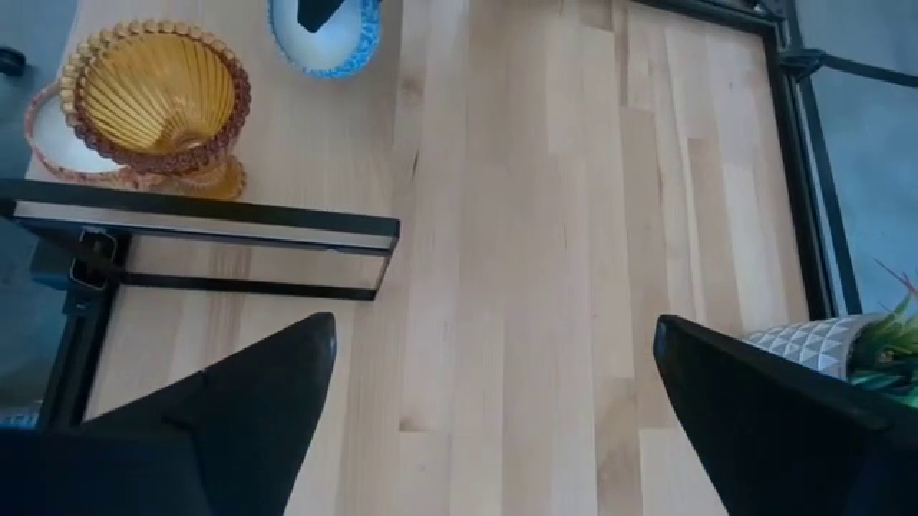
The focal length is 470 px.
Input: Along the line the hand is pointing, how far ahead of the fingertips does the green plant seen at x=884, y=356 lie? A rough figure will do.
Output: That'd be 23 centimeters.
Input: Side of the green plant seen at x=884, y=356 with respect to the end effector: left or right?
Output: Pretty sure it's right.
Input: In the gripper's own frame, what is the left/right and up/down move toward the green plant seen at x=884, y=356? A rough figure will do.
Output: It's 34 centimeters right and 15 centimeters down.
